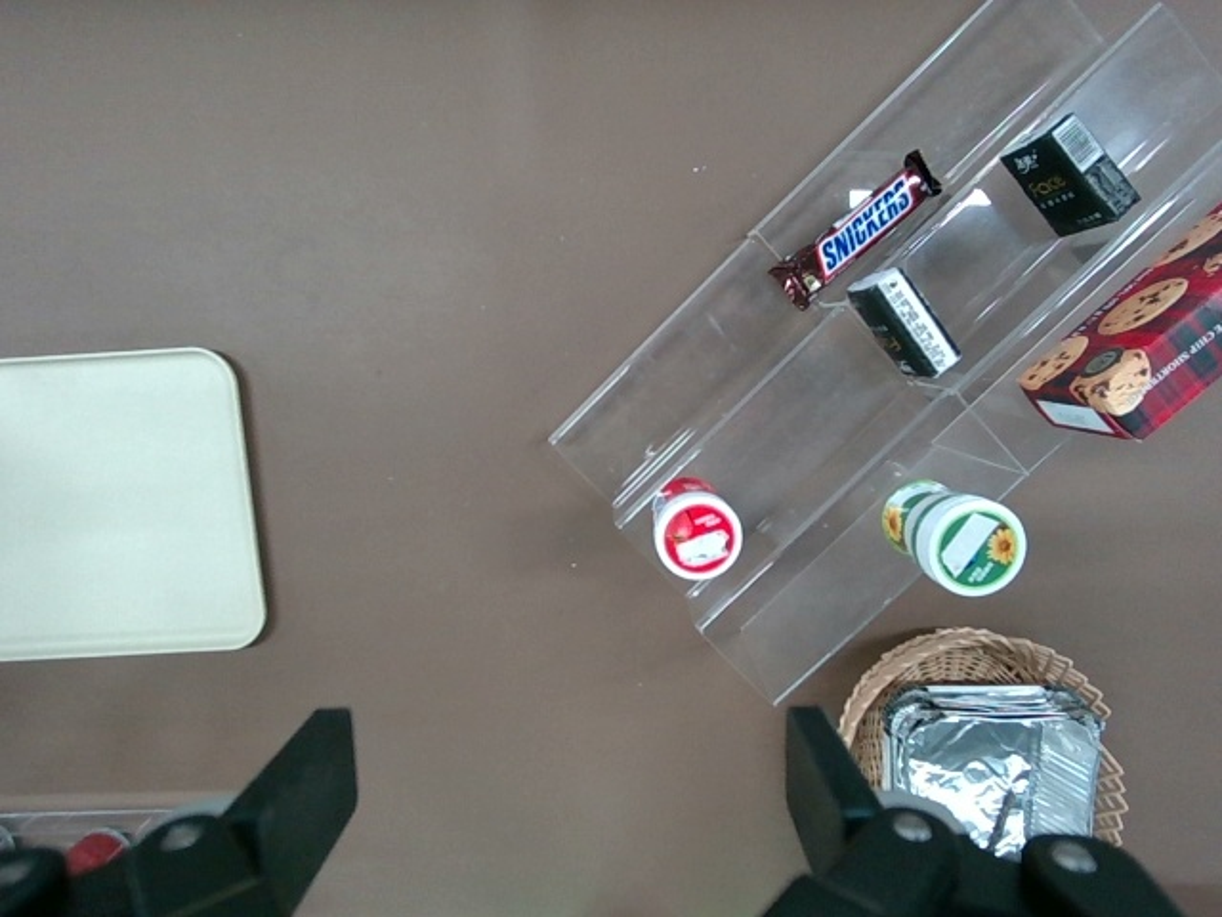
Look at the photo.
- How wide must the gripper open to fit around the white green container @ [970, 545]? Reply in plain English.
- 4.7 cm, roughly.
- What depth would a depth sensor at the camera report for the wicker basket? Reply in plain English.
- Around 61.9 cm.
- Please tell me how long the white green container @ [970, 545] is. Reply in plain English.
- I'd put the white green container @ [970, 545] at 8.1 cm.
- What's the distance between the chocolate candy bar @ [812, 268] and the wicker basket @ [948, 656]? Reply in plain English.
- roughly 34.1 cm
